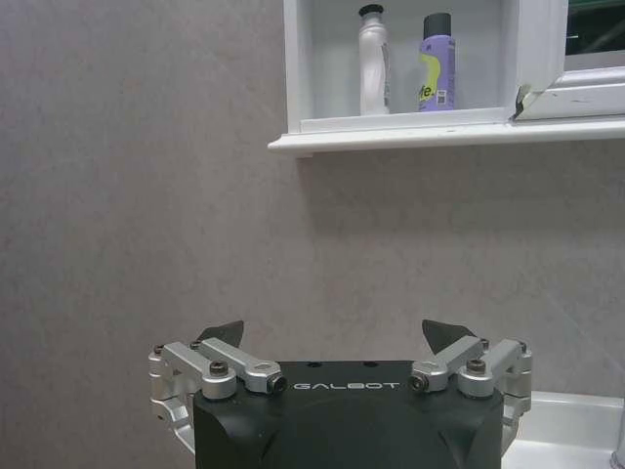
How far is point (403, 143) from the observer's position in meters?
0.460

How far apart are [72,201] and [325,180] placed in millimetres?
492

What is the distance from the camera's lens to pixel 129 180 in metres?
0.685

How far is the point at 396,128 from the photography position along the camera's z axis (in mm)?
474

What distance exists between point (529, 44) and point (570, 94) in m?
0.072

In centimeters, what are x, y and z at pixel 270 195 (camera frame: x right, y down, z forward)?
(-7.1, -7.1, 62.7)

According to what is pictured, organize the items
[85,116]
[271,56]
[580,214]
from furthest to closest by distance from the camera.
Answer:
1. [85,116]
2. [271,56]
3. [580,214]

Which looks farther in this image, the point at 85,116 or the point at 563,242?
the point at 85,116

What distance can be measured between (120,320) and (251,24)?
0.582m

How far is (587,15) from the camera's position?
1.479 feet

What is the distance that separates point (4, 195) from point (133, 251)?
1.010ft

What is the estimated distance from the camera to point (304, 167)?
23.89 inches

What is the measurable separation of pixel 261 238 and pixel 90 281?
0.368m

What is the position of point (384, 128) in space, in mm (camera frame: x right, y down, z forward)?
(87, -138, 476)

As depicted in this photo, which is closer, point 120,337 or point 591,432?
point 591,432

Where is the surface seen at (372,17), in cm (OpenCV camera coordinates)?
(7.7, -29.4, 50.3)

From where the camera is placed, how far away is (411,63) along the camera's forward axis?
0.553 m

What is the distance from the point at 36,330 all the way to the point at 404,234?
76.6cm

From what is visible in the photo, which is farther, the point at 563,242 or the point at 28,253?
the point at 28,253

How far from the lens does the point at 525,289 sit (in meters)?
0.554

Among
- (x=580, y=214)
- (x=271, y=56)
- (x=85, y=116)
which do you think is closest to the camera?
(x=580, y=214)

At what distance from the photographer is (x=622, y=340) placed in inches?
20.98

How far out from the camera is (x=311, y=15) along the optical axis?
22.06 inches
